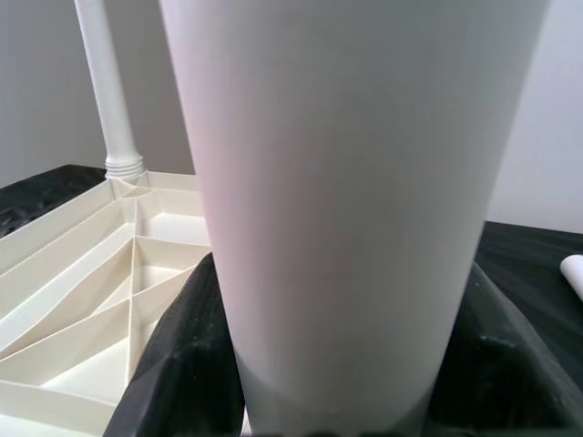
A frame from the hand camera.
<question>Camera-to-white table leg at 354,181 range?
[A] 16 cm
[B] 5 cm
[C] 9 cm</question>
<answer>B</answer>
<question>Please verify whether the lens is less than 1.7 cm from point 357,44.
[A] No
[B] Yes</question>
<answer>A</answer>
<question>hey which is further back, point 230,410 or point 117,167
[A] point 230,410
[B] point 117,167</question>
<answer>B</answer>
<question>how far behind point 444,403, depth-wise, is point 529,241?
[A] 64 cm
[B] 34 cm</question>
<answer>B</answer>
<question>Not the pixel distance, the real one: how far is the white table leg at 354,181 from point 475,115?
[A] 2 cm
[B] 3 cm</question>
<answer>A</answer>
